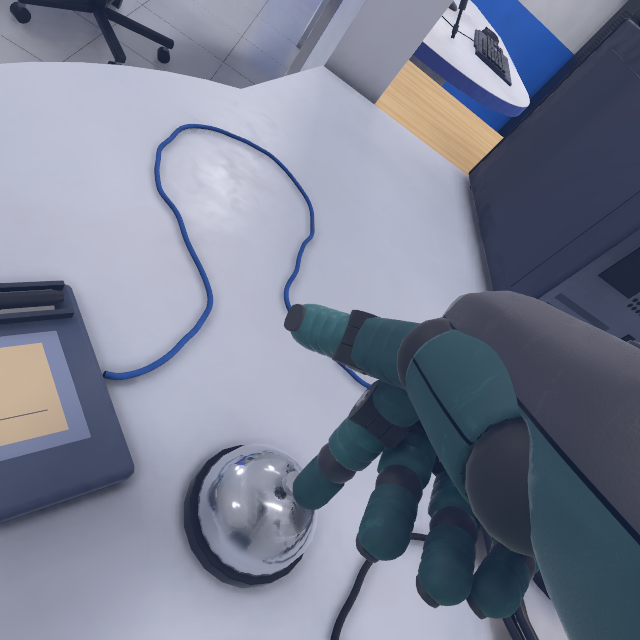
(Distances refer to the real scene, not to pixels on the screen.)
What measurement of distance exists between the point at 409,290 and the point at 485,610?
0.50 meters

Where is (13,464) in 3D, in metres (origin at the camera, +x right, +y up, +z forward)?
(-0.159, -0.075, 0.256)

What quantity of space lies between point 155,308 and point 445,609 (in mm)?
318

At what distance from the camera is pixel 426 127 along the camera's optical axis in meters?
1.18

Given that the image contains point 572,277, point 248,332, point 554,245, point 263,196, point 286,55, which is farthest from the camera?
point 286,55

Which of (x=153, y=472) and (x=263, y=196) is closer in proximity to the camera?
(x=153, y=472)

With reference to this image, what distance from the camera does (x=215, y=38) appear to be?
7.913ft

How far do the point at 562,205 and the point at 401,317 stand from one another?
0.30m

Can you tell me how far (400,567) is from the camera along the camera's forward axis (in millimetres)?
374

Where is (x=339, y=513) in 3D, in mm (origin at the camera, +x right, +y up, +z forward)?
(15, -145, 370)

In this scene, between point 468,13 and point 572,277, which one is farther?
point 468,13

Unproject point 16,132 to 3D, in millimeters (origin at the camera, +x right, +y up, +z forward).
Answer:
(-244, 151, 398)

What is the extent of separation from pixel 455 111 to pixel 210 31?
159.0 centimetres

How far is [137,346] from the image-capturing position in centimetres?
35.2

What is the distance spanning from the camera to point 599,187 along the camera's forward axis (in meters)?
0.63

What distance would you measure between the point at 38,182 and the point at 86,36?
6.015ft

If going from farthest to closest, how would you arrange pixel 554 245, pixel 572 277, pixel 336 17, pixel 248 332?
1. pixel 336 17
2. pixel 554 245
3. pixel 572 277
4. pixel 248 332

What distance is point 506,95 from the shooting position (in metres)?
1.74

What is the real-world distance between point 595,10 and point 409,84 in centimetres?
352.4

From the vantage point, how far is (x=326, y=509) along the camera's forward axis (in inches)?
14.38

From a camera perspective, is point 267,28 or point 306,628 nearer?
point 306,628

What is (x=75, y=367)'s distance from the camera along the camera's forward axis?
0.30 metres

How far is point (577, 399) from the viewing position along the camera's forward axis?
2.77 inches
